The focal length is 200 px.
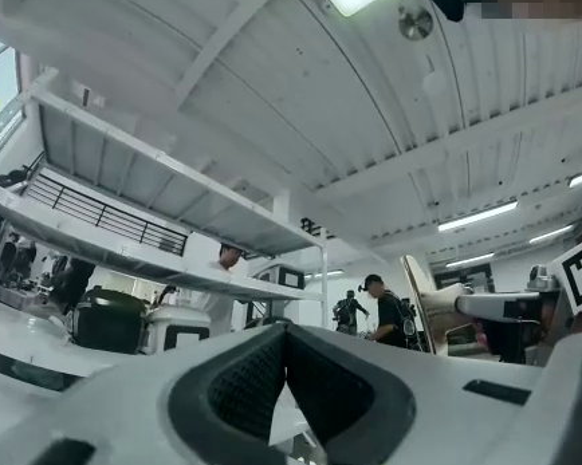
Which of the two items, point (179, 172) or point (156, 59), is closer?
point (179, 172)

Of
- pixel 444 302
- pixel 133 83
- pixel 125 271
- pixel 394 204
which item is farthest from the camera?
pixel 394 204

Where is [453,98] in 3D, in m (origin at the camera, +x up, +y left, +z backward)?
(1.183, -1.468, -1.309)

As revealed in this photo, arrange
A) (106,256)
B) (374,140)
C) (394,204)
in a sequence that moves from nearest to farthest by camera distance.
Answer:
(106,256) → (374,140) → (394,204)

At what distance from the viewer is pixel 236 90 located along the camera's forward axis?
1429 millimetres

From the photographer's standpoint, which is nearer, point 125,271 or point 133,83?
point 125,271

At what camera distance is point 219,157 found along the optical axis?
68.94 inches

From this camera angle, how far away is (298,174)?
242.3 cm

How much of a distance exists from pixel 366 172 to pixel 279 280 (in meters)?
1.685

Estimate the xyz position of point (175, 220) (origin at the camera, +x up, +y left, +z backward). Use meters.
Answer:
(0.083, 0.826, -1.308)

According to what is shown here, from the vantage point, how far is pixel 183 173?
0.824 metres

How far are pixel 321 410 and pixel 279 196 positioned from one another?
2335 millimetres

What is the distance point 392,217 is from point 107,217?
743.3 centimetres

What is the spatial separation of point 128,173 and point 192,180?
1.317 ft

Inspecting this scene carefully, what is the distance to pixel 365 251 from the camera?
157.73 inches

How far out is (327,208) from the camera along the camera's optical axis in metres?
3.024

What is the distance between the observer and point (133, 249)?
1.959 ft

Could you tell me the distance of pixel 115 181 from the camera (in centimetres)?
91.2

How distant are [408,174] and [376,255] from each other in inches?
92.18

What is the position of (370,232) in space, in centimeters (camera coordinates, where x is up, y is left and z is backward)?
(-0.5, -155.8, -379.5)

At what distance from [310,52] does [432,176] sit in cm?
209.1

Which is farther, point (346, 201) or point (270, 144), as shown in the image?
point (346, 201)

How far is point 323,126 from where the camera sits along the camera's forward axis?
176.7cm
